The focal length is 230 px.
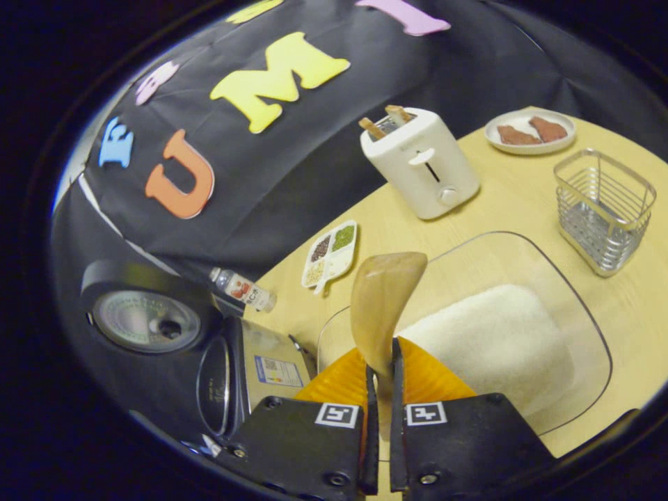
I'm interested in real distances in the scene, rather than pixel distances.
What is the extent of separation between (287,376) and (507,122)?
0.68 meters

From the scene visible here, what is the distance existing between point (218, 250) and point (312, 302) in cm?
55.4

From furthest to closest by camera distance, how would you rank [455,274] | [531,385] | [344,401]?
1. [455,274]
2. [531,385]
3. [344,401]

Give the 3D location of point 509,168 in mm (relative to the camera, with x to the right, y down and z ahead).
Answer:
(288, -164, 268)

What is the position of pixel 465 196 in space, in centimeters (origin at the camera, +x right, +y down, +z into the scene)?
(19.4, -9.5, 28.5)

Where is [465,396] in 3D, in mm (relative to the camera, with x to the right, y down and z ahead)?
(52, 72, 63)

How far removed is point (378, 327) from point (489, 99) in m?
0.75

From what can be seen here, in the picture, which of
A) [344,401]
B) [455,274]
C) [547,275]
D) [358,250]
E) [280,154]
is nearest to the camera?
[344,401]

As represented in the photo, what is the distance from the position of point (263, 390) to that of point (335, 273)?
28.2 cm

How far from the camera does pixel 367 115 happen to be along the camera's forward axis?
19.55 inches

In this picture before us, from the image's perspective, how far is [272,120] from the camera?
1.725 ft

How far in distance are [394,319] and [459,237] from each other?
246 mm

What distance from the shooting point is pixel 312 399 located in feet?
0.25

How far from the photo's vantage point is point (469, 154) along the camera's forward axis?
14.46 inches

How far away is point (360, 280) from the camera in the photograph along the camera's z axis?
90 millimetres

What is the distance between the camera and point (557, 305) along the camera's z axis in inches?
4.99

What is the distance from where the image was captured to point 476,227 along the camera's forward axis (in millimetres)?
264

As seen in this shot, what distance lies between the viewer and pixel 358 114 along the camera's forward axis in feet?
1.63

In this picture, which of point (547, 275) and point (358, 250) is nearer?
point (547, 275)

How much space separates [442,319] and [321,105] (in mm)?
627

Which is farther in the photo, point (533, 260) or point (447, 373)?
point (533, 260)

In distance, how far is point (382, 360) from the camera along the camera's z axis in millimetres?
101
